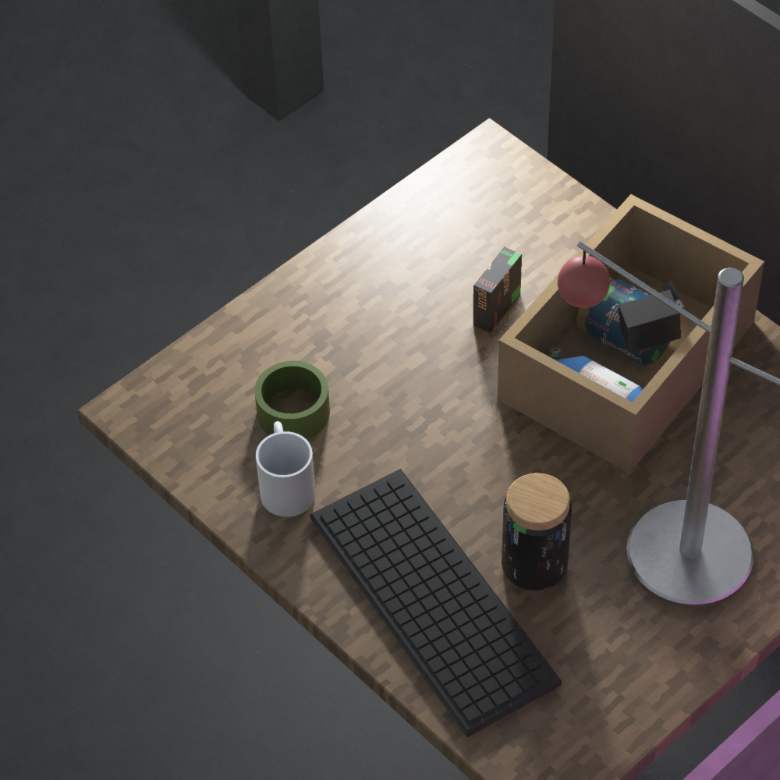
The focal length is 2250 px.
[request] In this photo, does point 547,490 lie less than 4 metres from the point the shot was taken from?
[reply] Yes.
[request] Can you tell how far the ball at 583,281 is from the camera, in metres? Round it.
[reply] Approximately 2.4 metres.
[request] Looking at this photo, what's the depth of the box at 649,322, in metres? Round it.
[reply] Approximately 2.8 metres.
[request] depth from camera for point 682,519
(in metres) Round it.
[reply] Approximately 2.7 metres.
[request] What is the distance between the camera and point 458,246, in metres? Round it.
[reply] Approximately 3.0 metres.
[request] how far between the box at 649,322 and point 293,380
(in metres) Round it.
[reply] Approximately 0.5 metres.
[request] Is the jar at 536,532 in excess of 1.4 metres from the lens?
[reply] Yes.
